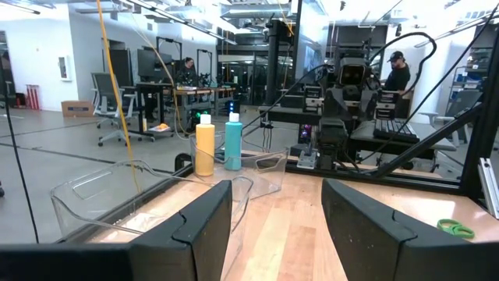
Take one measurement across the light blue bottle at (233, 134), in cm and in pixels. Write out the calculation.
Physical size ~ 16.2 cm
Opposite edges: (232, 169), (234, 113)
Apparent size = sqrt((234 - 232)**2 + (169 - 113)**2) = 56 px
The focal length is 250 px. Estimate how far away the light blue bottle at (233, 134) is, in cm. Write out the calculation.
Distance = focal length * physical size / apparent size = 250 * 16.2 / 56 = 72.3 cm
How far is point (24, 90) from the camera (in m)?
5.671
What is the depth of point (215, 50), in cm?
541.0
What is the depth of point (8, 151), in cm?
331.1
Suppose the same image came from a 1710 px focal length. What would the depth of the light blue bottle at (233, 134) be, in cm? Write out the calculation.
Distance = focal length * physical size / apparent size = 1710 * 16.2 / 56 = 494.7 cm
